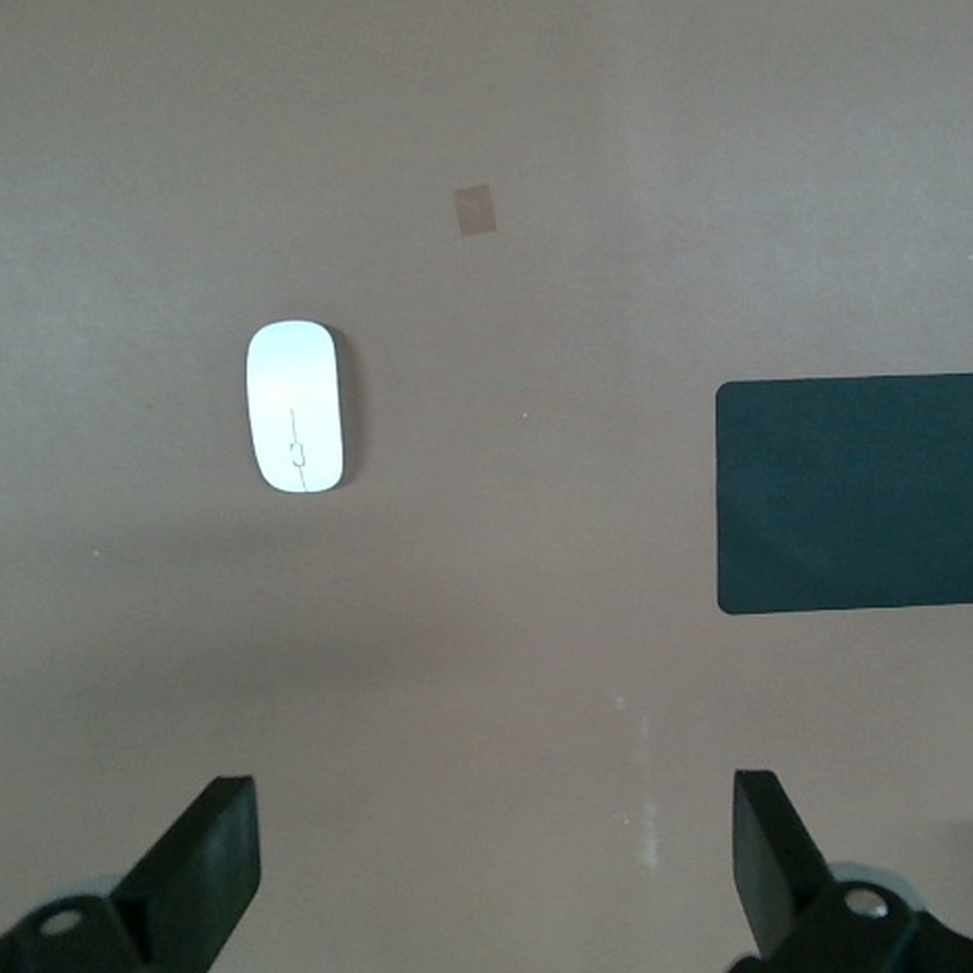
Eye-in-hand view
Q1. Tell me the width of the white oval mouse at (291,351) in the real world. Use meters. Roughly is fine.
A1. Maybe 0.06 m.

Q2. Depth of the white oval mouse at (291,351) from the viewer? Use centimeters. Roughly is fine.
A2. Its depth is about 52 cm.

